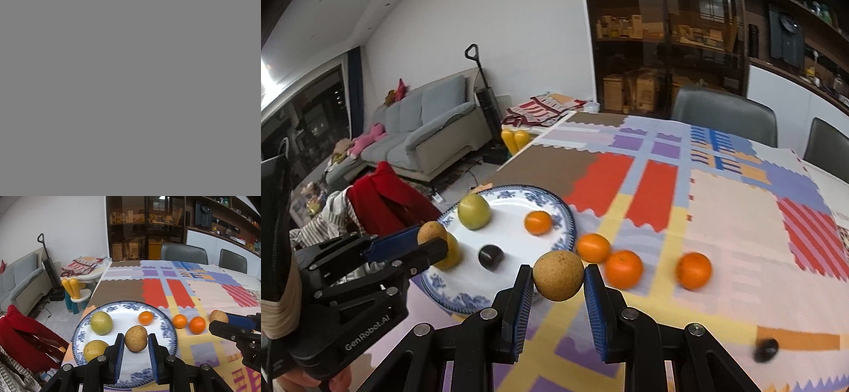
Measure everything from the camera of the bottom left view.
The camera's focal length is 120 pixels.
Prompt: Determine whether the small orange located at (145, 318) is narrower than 50 mm.
A) Yes
B) No
Response: A

Prompt: How far away does the blue-rimmed plate located at (167, 328) sit from the point where this was shot?
A) 167 mm
B) 241 mm
Response: B

